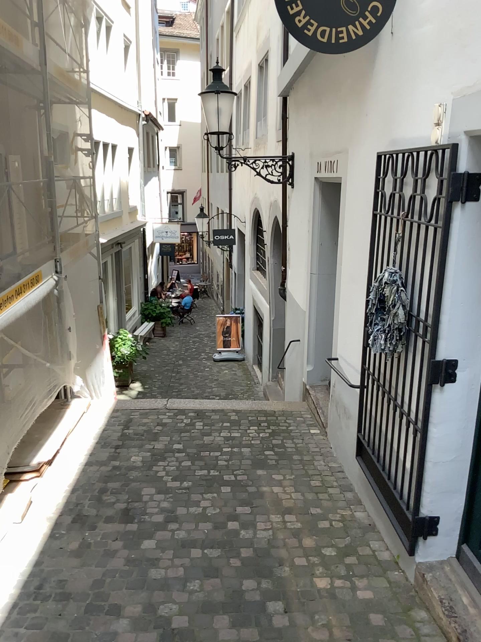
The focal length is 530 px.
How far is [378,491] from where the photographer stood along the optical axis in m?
3.49

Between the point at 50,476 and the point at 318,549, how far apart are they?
218 centimetres

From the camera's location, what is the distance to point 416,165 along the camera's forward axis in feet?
8.94

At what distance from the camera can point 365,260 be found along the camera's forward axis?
3.72 metres

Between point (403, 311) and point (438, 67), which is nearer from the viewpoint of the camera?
point (438, 67)

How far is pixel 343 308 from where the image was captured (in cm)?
409

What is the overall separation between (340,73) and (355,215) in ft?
3.95

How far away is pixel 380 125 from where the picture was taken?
10.8ft

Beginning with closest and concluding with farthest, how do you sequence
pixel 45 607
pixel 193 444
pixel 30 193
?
pixel 45 607, pixel 30 193, pixel 193 444

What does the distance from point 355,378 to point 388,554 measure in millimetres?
1246

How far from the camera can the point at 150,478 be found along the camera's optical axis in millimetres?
4176

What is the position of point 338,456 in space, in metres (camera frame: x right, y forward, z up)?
(0.76, 4.18, -1.07)

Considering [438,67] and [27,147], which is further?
[27,147]

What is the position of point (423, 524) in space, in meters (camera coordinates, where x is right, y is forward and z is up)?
(0.95, 2.80, -1.07)

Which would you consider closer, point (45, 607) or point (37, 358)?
point (45, 607)

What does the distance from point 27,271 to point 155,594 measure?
2884 millimetres

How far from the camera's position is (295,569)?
2988 millimetres

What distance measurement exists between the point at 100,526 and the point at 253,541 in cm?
99

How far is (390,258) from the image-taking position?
9.96ft

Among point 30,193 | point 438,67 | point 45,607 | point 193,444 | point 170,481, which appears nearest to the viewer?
point 438,67

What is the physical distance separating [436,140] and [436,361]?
1.02 metres

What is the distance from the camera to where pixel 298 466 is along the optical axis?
4.41 meters

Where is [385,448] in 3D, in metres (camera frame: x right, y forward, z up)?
(0.86, 3.19, -0.77)
